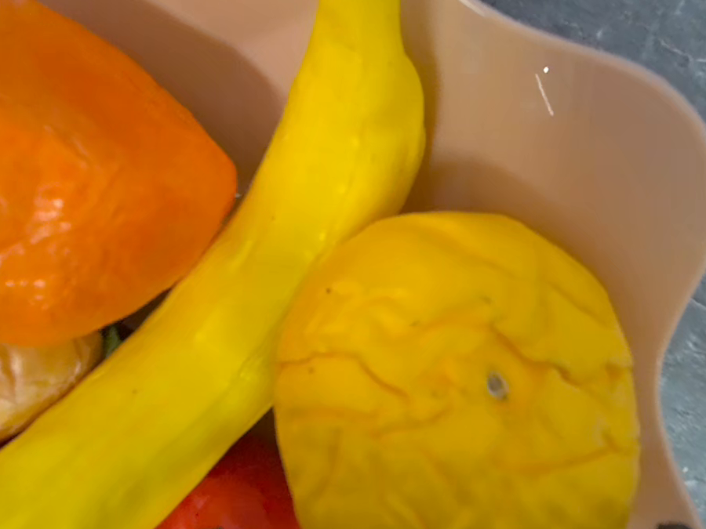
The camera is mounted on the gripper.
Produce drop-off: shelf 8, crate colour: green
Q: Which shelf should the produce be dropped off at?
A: The produce should go to shelf 8.
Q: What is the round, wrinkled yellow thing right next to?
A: The long yellow one
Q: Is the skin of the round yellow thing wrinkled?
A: Yes, its skin is clearly wrinkled.
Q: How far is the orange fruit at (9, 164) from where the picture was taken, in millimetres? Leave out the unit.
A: 86
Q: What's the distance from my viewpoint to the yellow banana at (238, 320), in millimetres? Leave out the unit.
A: 108
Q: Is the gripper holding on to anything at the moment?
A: No, the gripper isn't seen holding or touching anything.
